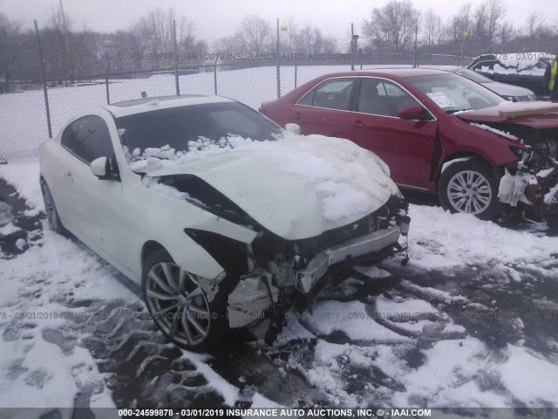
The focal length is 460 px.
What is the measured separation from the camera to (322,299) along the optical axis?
3.65 meters

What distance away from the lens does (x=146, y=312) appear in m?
3.58

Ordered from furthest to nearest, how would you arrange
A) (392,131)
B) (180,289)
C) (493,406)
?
1. (392,131)
2. (180,289)
3. (493,406)

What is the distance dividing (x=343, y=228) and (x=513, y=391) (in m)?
1.38

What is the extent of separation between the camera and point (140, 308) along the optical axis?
3619mm

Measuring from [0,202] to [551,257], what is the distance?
22.4ft

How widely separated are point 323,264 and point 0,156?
897cm

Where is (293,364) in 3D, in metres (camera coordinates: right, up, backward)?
(0.09, -0.97, -2.87)

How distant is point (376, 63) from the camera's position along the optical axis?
27.3 m

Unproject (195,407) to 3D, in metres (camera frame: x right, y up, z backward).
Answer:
(-0.47, -1.11, -2.57)

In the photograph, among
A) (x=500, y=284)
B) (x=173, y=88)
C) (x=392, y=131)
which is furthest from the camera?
(x=173, y=88)

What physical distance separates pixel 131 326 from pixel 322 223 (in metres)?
1.64

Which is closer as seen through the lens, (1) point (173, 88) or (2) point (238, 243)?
(2) point (238, 243)

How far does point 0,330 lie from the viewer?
11.0 ft

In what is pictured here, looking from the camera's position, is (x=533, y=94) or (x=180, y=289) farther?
(x=533, y=94)

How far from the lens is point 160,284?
314cm

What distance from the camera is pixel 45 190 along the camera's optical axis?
518cm

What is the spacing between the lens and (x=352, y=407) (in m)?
2.50

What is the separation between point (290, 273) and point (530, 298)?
81.4 inches

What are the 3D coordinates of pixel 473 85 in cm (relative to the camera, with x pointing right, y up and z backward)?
(266, 170, -623)

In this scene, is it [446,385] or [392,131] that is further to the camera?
[392,131]

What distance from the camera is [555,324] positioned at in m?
3.22

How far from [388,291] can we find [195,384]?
1756 millimetres
